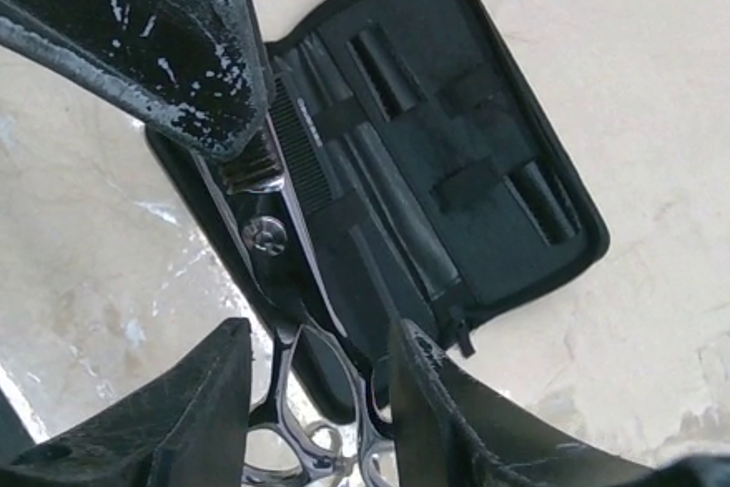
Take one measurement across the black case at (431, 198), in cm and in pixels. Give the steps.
True size ≈ 21.7 cm
Opposite edges: (324, 2), (495, 315)
Size in pixels = √((495 − 324)² + (315 − 2)²) = 357 px
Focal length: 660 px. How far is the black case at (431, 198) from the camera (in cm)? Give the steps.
Depth = focal length × true size / size in pixels = 660 × 21.7 / 357 = 40.1 cm
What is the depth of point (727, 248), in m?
0.50
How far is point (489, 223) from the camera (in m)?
0.41
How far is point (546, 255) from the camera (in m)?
0.41
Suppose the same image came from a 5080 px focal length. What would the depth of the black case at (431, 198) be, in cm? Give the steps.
Depth = focal length × true size / size in pixels = 5080 × 21.7 / 357 = 308.8 cm
